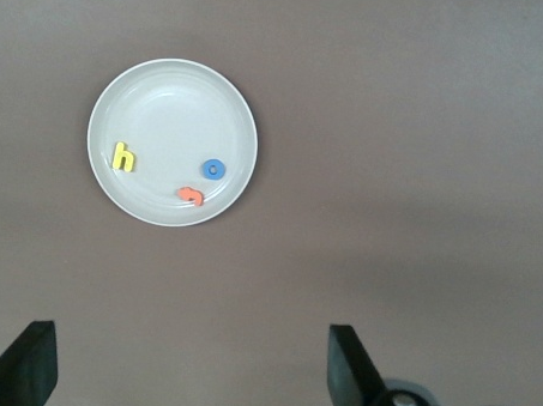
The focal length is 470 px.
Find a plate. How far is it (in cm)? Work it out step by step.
Pixel: (172, 127)
Endpoints: (88, 142), (257, 142)
Apparent size = 257 - 88 = 169 px
Actual size: about 19.9 cm
Depth = focal length * actual size / apparent size = 470 * 19.9 / 169 = 55.3 cm
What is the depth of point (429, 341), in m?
0.601
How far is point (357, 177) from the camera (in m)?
0.565
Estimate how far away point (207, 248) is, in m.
0.590
